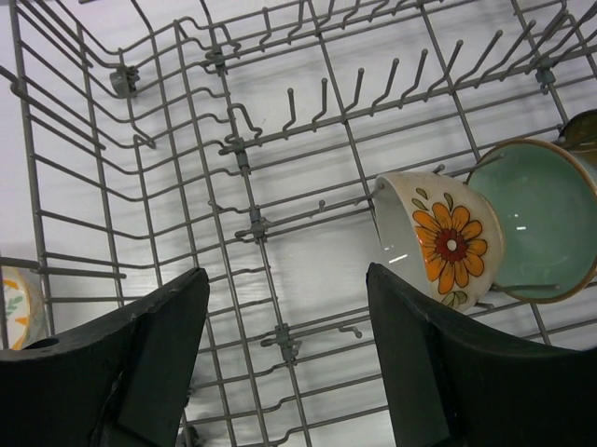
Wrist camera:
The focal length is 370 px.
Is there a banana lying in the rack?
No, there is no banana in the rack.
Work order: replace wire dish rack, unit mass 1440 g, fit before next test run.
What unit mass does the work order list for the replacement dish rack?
The work order lists a unit mass of 1440 g.
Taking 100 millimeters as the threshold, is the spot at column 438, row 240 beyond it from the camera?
yes
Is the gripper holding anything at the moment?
No, its dark jaws are open with nothing held between them.
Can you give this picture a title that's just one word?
Dishwasher
